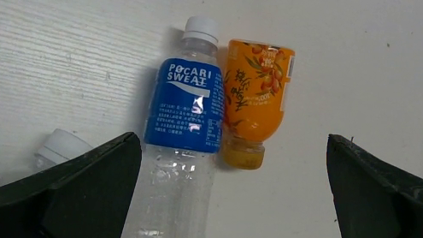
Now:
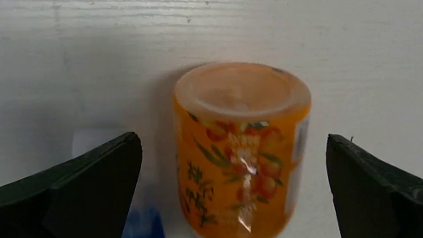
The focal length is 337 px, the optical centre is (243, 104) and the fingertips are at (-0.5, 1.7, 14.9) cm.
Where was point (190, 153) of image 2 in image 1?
[239, 65]
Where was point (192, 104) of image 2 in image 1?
[244, 40]
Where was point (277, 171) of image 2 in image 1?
[280, 77]
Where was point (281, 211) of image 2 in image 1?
[279, 108]
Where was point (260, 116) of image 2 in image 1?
[276, 46]
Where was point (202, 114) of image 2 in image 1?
[251, 41]
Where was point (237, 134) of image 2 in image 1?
[266, 50]
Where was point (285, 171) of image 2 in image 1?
[283, 80]
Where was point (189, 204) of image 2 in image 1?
[231, 98]
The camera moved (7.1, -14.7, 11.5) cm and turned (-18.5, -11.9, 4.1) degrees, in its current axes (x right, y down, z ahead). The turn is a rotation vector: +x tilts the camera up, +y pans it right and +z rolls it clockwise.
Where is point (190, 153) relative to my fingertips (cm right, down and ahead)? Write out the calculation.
Match in image 1: (239, 65)
Lens distortion: small
Without the rotation = (239, 65) rotated by (18.5, 11.9, -4.1) degrees = (306, -58)
Shift in y = -58 − 153 = -211 px
Pixels from centre = -58 − 104 = -162 px
Depth = (focal length × move down − pixels from centre × move ahead) / shift = (337 × (-14.7) − (-162) × 11.5) / (-211) = (-4953.9 − (-1863)) / (-211) = -3090.9 / (-211) = 14.6 cm
Right of the camera = (x − centre x) × depth / focal length = (190 − 243) × 14.6 / 337 = -2.3 cm
Down from the camera = (y − centre y) × depth / focal length = (153 − 104) × 14.6 / 337 = 2.1 cm
Offset = (right, down, depth) − fingertips = (-2.3, 2.1, 14.6) − (-0.5, 1.7, 14.9) = (-1.8, 0.4, -0.3) cm
If I closed now, would that point be between the fingertips? yes
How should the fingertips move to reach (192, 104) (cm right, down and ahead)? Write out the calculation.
Match in image 1: (244, 40)
Lens distortion: small
Without the rotation = (244, 40) rotated by (18.5, 11.9, -4.1) degrees = (311, -91)
Shift in y = -91 − 104 = -195 px
Pixels from centre = -91 − 104 = -195 px
Depth = (focal length × move down − pixels from centre × move ahead) / shift = (337 × (-14.7) − (-195) × 11.5) / (-195) = (-4953.9 − (-2242.5)) / (-195) = -2711.4 / (-195) = 13.9 cm
Right of the camera = (x − centre x) × depth / focal length = (192 − 243) × 13.9 / 337 = -2.1 cm
Down from the camera = (y − centre y) × depth / focal length = (104 − 104) × 13.9 / 337 = 0.0 cm
Offset = (right, down, depth) − fingertips = (-2.1, 0.0, 13.9) − (-0.5, 1.7, 14.9) = (-1.6, -1.7, -1.0) cm
If I closed now, would that point be between the fingertips? no
